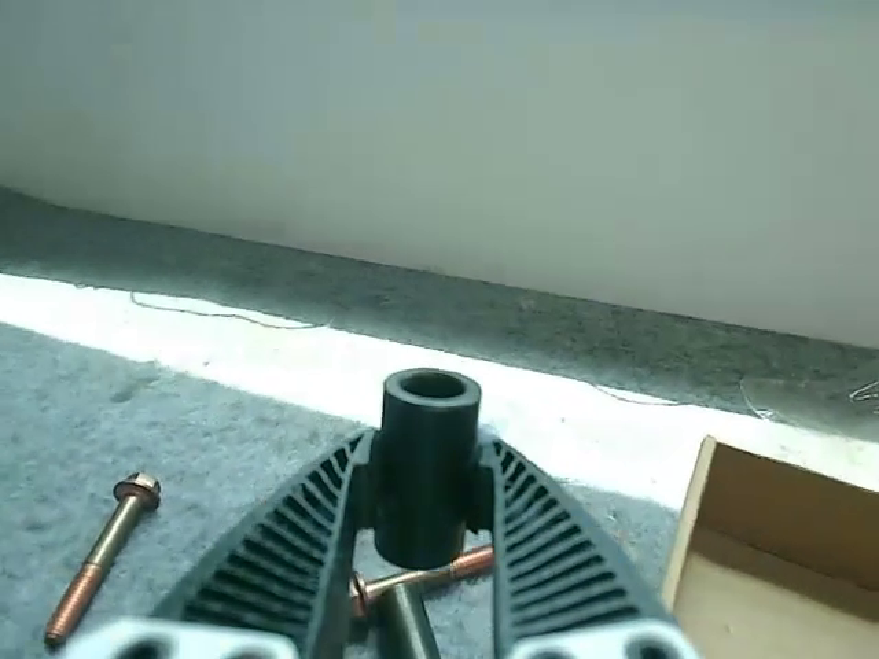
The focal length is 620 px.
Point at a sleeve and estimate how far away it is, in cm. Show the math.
Pixel: (430, 412)
Endpoints: (424, 368), (429, 568)
Span in the image = sqrt((429 - 424)**2 + (568 - 368)**2) = 200 px
Physical span ~ 4.1 cm
Depth = focal length * physical span / span in the image = 620 * 4.1 / 200 = 12.7 cm
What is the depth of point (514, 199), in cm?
46.5
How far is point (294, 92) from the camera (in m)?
0.48
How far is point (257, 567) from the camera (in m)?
0.09
